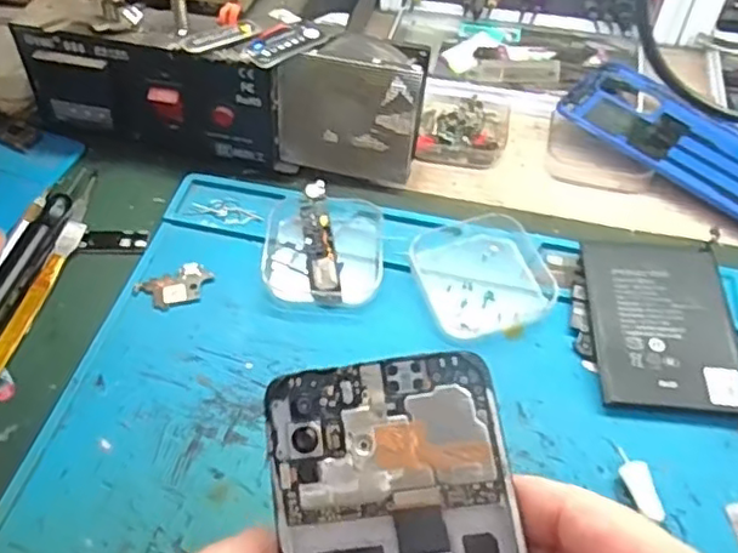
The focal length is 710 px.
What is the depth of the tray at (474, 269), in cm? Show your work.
Opposite edges: (455, 223), (505, 333)
Actual span ≈ 6.3 cm
Apparent span = sqrt((505 - 455)^2 + (333 - 223)^2) = 121 px
Depth = focal length * actual span / apparent span = 710 * 6.3 / 121 = 37.0 cm
